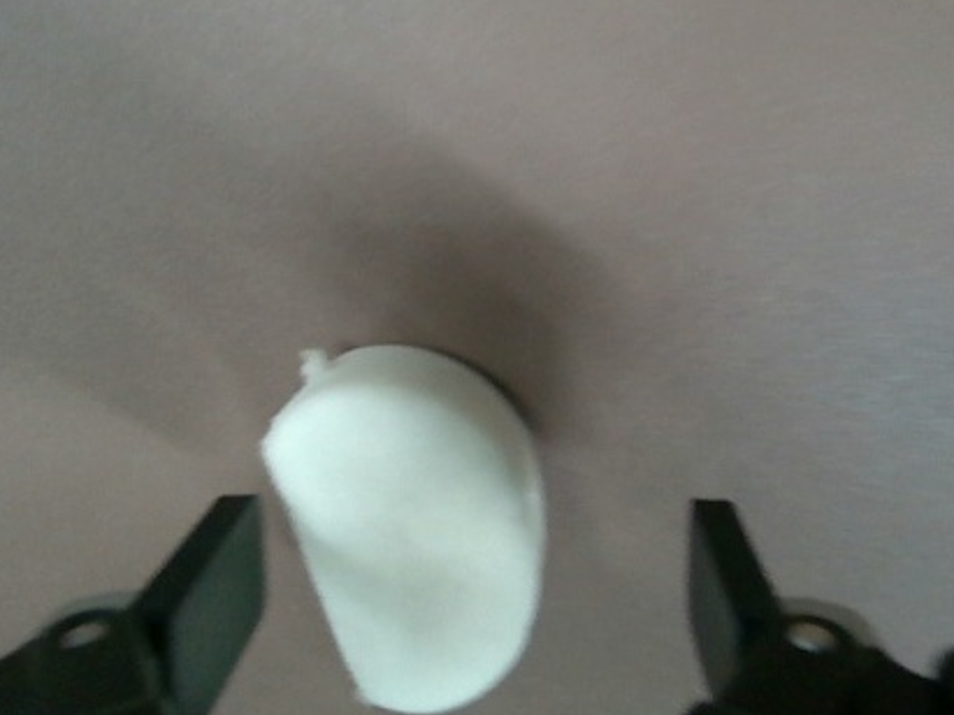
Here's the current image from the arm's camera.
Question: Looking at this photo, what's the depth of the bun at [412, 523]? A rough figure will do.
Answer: 16 centimetres.

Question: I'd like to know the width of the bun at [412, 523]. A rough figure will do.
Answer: 5 centimetres.

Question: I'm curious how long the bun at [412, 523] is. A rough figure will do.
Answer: 7 centimetres.

